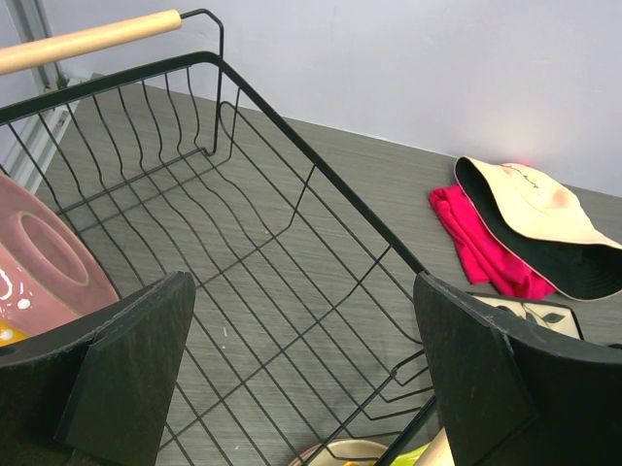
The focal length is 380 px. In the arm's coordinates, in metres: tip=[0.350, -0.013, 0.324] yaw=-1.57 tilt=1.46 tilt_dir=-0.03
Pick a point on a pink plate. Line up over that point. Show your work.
Pink plate: at (52, 282)
Going straight down, the gripper lands at: (226, 405)
Gap right in the picture ≈ -0.147 m
Gap up in the picture ≈ 0.057 m
Picture right, in the arm's axes = (cos(yaw), sin(yaw)) = (cos(-1.57), sin(-1.57)) = (0.001, -1.000)
Picture up, in the arm's axes = (-sin(yaw), cos(yaw)) = (1.000, 0.001)
Move = gap right × picture right + gap up × picture up = -0.147 × (0.001, -1.000) + 0.057 × (1.000, 0.001) = (0.057, 0.147) m
Goal = tip + move = (0.350, -0.013) + (0.057, 0.147) = (0.407, 0.134) m
Distance to move = √(0.057² + 0.147²) = 0.158 m
Lined up to begin with (within 0.02 m)? 0.158 ≥ 0.02, so no
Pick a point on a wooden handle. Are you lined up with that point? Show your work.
Wooden handle: at (26, 55)
Going straight down, the gripper lands at: (226, 405)
Gap right in the picture ≈ -0.211 m
Gap up in the picture ≈ 0.231 m
Picture right, in the arm's axes = (cos(yaw), sin(yaw)) = (cos(-1.57), sin(-1.57)) = (0.001, -1.000)
Picture up, in the arm's axes = (-sin(yaw), cos(yaw)) = (1.000, 0.001)
Move = gap right × picture right + gap up × picture up = -0.211 × (0.001, -1.000) + 0.231 × (1.000, 0.001) = (0.231, 0.211) m
Goal = tip + move = (0.350, -0.013) + (0.231, 0.211) = (0.581, 0.198) m
Distance to move = √(0.231² + 0.211²) = 0.313 m
Lined up (within 0.02 m)? 0.313 ≥ 0.02, so no
